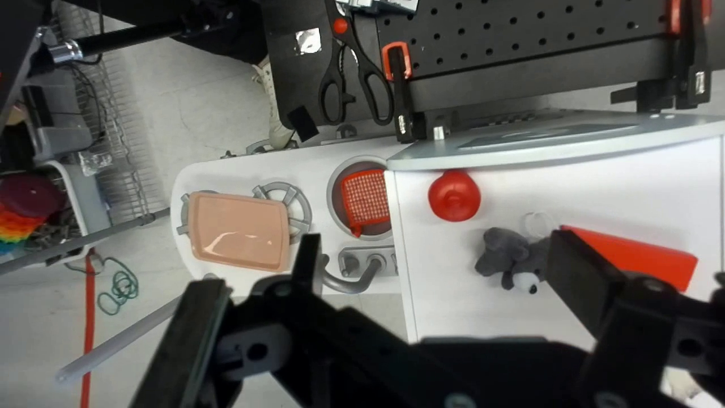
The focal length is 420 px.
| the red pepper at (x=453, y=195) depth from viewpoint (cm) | 31.4 |
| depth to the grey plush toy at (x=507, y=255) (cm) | 32.9 |
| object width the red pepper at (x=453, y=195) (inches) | 1.5 |
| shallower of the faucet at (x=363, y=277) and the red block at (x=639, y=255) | red block |
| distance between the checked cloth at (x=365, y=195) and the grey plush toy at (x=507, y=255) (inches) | 19.3 |
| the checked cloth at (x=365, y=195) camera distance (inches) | 31.7 |
